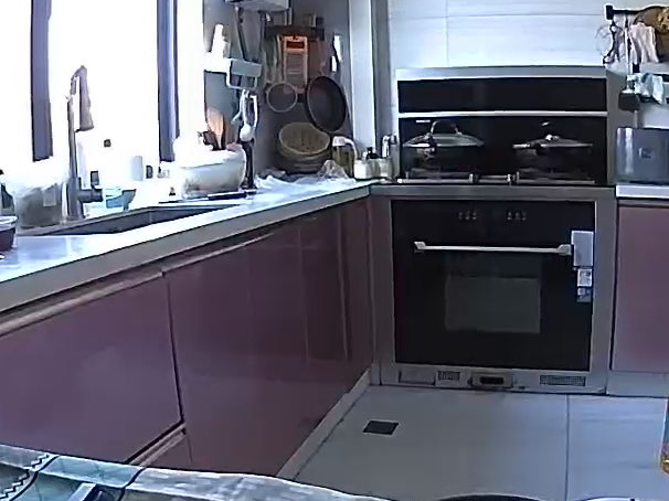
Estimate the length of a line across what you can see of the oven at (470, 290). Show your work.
Physical span ≈ 75.6 cm
Edges: (393, 288), (597, 294)
Apparent span = √((597 - 393)² + (294 - 288)²) = 204 px
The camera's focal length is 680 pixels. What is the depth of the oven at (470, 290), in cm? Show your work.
Distance = focal length × physical span / apparent span = 680 × 75.6 / 204 = 252.0 cm
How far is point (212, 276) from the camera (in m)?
1.418
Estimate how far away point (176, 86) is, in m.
2.371
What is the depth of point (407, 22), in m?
2.842
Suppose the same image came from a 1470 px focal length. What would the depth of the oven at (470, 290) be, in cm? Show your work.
Distance = focal length × physical span / apparent span = 1470 × 75.6 / 204 = 544.8 cm
